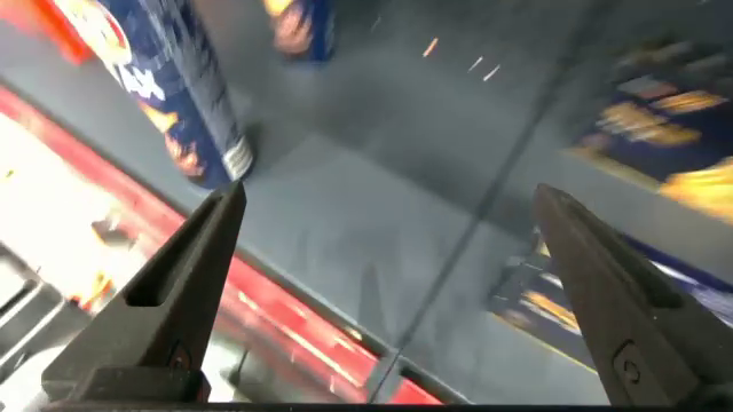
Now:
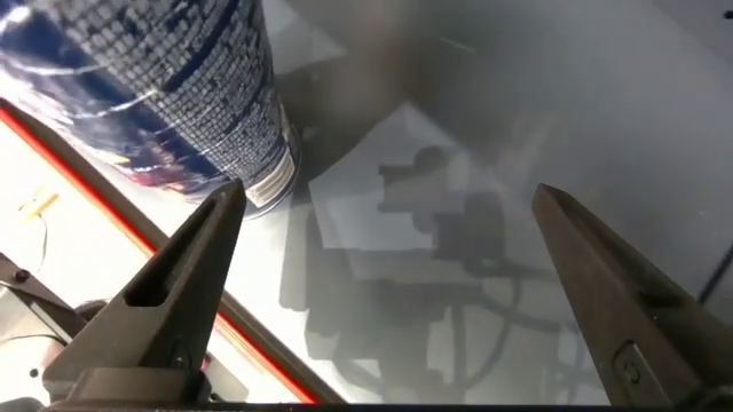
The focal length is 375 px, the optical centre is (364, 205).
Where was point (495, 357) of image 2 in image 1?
[365, 234]
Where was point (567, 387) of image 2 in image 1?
[415, 246]
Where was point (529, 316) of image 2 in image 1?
[386, 208]
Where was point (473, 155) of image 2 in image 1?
[344, 128]
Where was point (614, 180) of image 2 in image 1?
[435, 130]
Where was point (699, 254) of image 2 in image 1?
[498, 165]
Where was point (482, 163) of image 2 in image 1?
[350, 131]
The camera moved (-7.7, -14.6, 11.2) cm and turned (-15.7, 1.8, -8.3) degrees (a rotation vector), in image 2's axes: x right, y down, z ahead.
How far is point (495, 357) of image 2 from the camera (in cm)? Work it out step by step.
Match in image 1: (365, 234)
Lens distortion: small
Without the rotation = (365, 234) rotated by (15.7, -1.8, 8.3) degrees = (356, 130)
Shift in y = 130 - 357 = -227 px
Pixels from centre = 130 - 205 = -75 px
Depth = (focal length * move down - pixels from centre * move ahead) / shift = (375 * (-14.6) - (-75) * 11.2) / (-227) = (-5475 - (-840)) / (-227) = -4635 / (-227) = 20.4 cm
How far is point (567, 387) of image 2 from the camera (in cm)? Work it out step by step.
Match in image 1: (415, 246)
Lens distortion: small
Without the rotation = (415, 246) rotated by (15.7, -1.8, 8.3) degrees = (404, 149)
Shift in y = 149 - 387 = -238 px
Pixels from centre = 149 - 205 = -56 px
Depth = (focal length * move down - pixels from centre * move ahead) / shift = (375 * (-14.6) - (-56) * 11.2) / (-238) = (-5475 - (-627.2)) / (-238) = -4847.8 / (-238) = 20.4 cm
